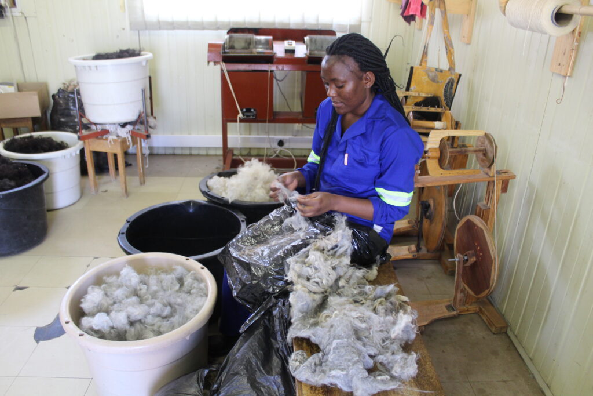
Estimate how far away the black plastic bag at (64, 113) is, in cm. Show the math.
Edge pixels: (66, 89), (66, 131)
True size ≈ 33.4 cm
Apparent size = 131 - 89 = 42 px
Focal length ≈ 450 px
Distance = focal length · true size / apparent size = 450 · 33.4 / 42 = 357.9 cm
